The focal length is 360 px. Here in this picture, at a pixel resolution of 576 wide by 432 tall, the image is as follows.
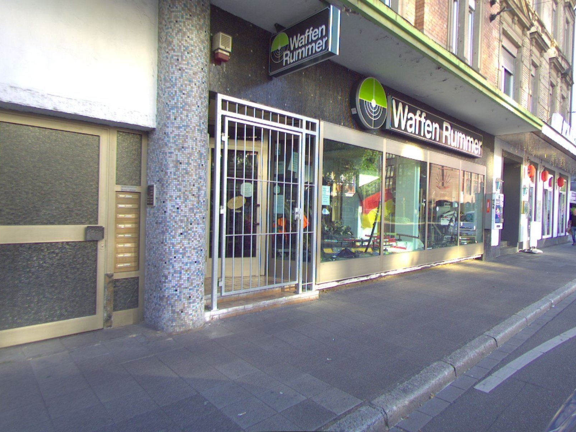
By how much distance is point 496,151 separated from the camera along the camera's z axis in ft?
35.6

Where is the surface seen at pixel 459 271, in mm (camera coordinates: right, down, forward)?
(3933, 1224, 8063)

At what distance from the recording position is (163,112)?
13.1 ft

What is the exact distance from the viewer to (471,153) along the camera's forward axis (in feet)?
30.5

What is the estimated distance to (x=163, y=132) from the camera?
13.1ft

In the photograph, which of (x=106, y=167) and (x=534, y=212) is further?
(x=534, y=212)

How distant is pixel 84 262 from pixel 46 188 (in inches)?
32.3

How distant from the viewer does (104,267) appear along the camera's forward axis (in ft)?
13.3

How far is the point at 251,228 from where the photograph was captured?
477 centimetres

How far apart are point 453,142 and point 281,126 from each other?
5.06 meters

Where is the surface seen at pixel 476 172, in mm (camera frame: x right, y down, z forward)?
(5620, -1233, 10455)

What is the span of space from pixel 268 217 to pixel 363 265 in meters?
1.89

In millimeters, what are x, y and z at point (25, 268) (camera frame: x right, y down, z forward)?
(-2556, 495, 3579)

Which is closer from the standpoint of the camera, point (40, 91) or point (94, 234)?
point (40, 91)

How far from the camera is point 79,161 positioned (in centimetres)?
388

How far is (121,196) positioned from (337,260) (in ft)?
11.0

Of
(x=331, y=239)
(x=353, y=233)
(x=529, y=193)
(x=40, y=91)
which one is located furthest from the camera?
(x=529, y=193)

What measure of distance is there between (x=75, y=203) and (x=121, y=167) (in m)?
0.61

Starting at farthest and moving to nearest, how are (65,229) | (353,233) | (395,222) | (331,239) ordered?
(395,222), (353,233), (331,239), (65,229)

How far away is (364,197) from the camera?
7.80m

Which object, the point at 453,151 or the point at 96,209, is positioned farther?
the point at 453,151

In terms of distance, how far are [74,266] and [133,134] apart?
5.04 feet

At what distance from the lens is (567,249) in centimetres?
1357
